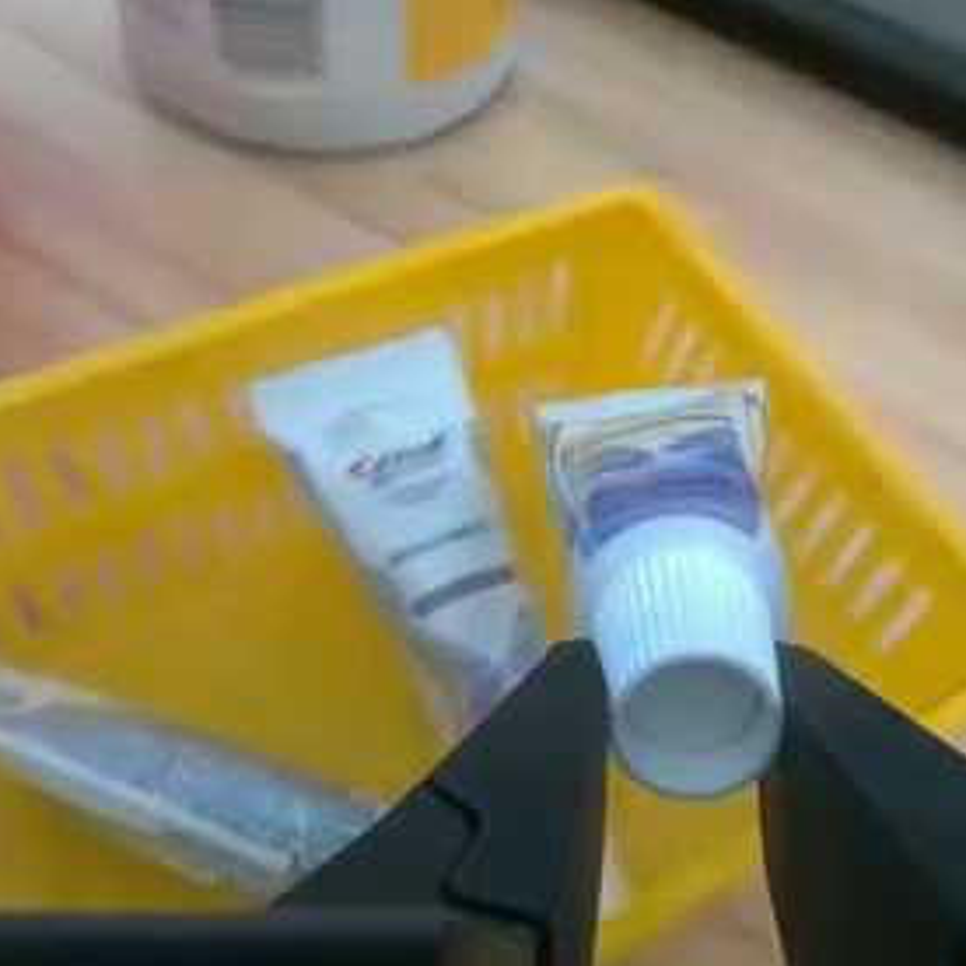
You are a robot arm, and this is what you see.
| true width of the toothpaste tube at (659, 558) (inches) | 0.8 |
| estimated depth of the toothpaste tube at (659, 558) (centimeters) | 10.4 |
